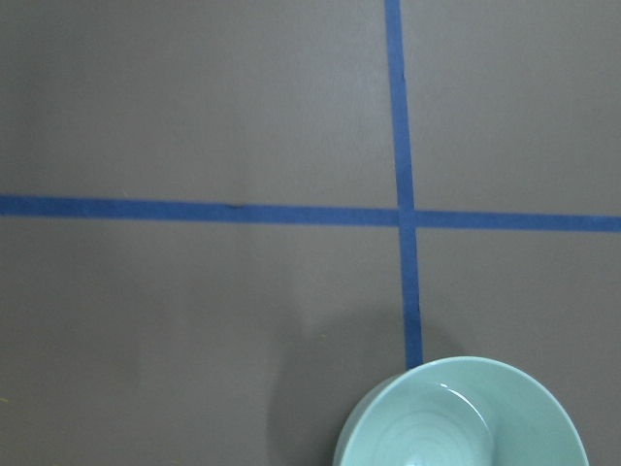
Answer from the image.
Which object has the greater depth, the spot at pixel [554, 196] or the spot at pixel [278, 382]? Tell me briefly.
the spot at pixel [554, 196]
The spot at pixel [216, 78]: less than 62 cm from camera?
Yes
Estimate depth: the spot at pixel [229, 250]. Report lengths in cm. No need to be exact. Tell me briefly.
25 cm from the camera.
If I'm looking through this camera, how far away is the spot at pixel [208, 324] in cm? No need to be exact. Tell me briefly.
Approximately 24 cm.
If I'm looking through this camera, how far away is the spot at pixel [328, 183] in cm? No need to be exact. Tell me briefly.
About 26 cm.
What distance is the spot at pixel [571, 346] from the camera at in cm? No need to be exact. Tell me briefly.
The spot at pixel [571, 346] sits about 27 cm away.
